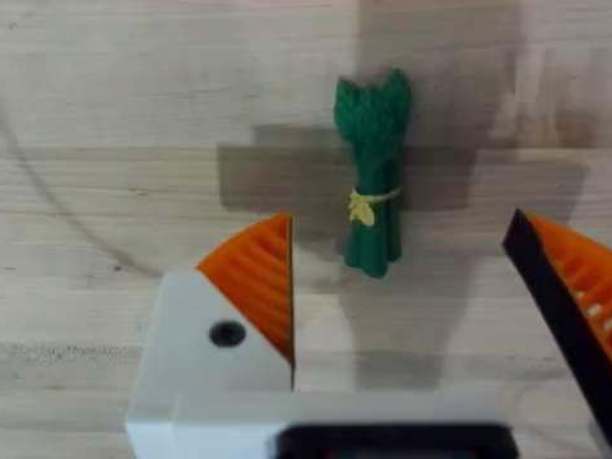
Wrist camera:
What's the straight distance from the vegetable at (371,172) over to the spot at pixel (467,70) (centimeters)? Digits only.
5.8
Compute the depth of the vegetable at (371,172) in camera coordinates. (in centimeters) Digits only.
20.4
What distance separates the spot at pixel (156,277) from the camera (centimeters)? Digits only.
25.2
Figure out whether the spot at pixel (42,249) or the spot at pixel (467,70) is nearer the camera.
spot at pixel (467,70)
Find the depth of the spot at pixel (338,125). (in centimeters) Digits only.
20.1
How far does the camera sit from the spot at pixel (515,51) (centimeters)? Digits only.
19.5
